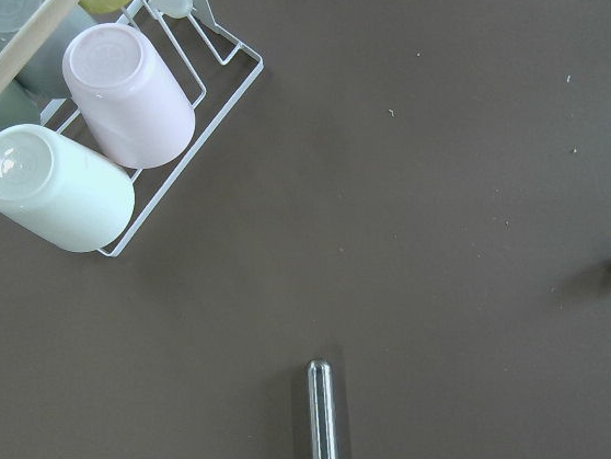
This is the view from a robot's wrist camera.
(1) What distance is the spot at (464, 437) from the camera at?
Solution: Roughly 44.5cm.
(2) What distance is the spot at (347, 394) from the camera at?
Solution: Roughly 44.9cm.
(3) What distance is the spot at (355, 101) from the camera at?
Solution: Roughly 48.1cm.
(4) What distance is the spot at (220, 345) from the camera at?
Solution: Roughly 45.3cm.
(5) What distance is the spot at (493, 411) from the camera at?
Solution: Roughly 44.8cm.
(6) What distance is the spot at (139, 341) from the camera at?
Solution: Roughly 45.3cm.
